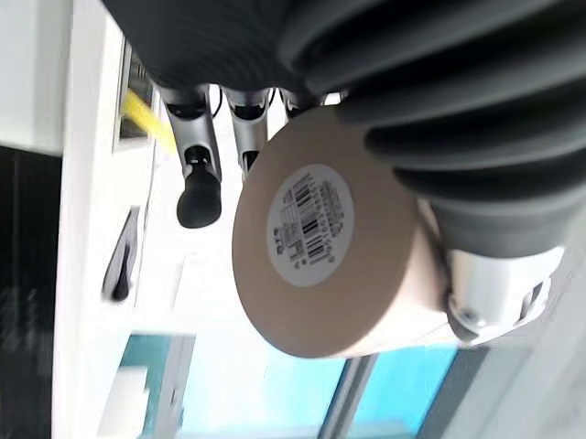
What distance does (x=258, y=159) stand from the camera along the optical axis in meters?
0.119

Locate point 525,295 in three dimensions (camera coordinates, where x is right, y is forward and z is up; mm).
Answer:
(55, 65, -14)

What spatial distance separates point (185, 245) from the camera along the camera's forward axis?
0.986m

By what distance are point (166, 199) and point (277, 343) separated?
3.070 feet

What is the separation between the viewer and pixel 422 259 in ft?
0.226

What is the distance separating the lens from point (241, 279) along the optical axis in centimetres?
11.7

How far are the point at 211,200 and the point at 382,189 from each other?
0.253ft

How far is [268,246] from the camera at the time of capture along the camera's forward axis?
0.345 feet

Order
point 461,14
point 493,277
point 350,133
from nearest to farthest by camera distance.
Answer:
1. point 461,14
2. point 493,277
3. point 350,133

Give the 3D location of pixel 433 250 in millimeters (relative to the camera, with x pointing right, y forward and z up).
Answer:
(35, 70, -3)

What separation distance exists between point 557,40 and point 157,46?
3.05 inches

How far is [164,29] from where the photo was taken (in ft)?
0.205

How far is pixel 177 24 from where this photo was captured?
0.060 m

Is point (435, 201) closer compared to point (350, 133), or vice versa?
point (435, 201)

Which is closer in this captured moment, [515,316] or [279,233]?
[515,316]

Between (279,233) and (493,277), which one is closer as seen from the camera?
(493,277)

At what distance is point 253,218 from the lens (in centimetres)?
11.4

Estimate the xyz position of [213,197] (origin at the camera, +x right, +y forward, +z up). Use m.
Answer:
(-0.036, 0.125, 0.018)

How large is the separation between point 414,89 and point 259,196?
76mm

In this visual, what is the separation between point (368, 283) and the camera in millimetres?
74

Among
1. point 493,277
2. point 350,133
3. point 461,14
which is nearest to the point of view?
point 461,14

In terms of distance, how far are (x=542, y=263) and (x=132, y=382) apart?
3.762ft

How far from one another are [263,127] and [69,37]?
1.235 feet
